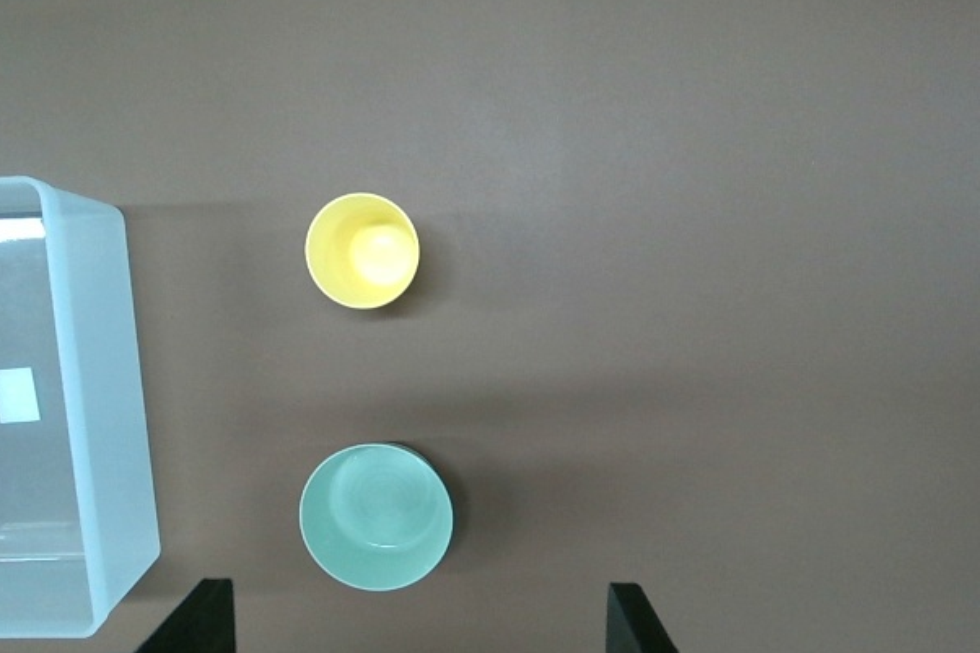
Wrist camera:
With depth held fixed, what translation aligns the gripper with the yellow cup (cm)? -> left by 6.9; up by 12.1
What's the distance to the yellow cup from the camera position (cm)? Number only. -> 49.6
